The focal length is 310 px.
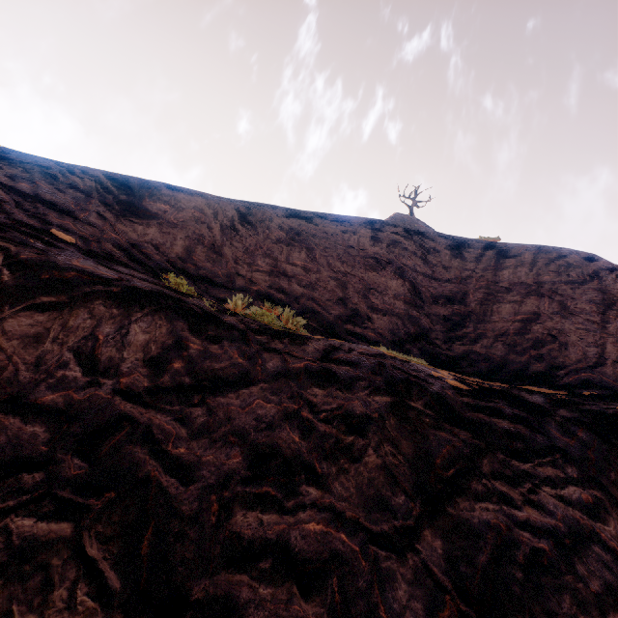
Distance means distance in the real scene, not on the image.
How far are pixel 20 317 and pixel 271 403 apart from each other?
2.68 m

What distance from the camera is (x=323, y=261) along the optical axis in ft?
30.2

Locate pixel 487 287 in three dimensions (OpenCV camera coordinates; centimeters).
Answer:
(564, -69, 978)

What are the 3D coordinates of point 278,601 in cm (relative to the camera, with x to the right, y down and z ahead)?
(-20, 196, 207)

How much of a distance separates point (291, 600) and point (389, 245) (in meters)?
9.77

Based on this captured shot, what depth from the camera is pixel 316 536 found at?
2.47 meters

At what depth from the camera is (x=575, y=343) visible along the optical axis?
7.34 metres

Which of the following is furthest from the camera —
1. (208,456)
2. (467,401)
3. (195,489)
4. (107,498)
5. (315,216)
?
(315,216)

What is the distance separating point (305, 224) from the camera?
33.6ft

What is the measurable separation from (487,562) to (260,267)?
7.05 m

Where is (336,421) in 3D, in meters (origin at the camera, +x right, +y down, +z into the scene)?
(0.32, 1.29, 3.55)

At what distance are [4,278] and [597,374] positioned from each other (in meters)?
9.90

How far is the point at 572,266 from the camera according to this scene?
30.4 ft

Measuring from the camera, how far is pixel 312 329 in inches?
274

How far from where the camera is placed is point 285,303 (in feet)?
24.5

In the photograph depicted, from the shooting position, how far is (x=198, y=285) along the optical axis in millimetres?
6414

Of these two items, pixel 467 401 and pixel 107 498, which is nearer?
pixel 107 498

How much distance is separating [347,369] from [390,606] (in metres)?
2.58

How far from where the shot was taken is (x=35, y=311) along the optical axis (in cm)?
318

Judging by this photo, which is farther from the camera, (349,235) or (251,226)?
(349,235)

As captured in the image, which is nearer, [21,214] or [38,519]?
[38,519]

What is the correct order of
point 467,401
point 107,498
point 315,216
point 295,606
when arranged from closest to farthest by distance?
point 295,606 → point 107,498 → point 467,401 → point 315,216

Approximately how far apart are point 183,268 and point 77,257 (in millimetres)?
2611
